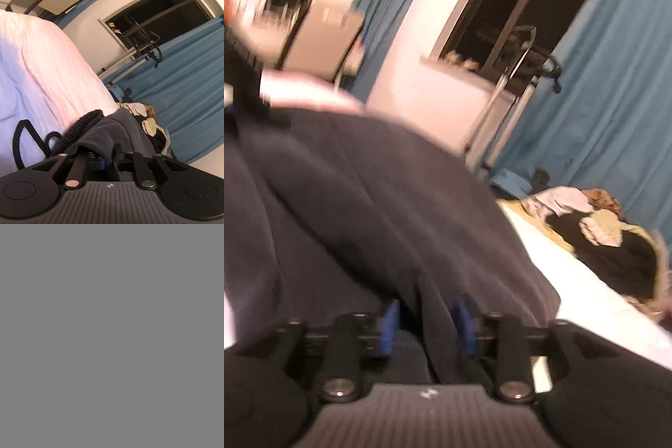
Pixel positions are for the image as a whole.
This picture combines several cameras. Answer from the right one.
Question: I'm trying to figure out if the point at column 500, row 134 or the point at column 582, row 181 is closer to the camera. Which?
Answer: The point at column 500, row 134

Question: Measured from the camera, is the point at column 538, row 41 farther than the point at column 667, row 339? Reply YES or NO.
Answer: YES

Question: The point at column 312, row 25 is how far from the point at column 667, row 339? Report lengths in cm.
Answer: Around 142.5 cm

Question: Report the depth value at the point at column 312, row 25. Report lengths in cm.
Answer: Around 89.0 cm

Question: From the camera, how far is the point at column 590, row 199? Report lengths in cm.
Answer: Around 118.4 cm

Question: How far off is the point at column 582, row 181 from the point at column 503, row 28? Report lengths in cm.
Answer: Around 98.6 cm

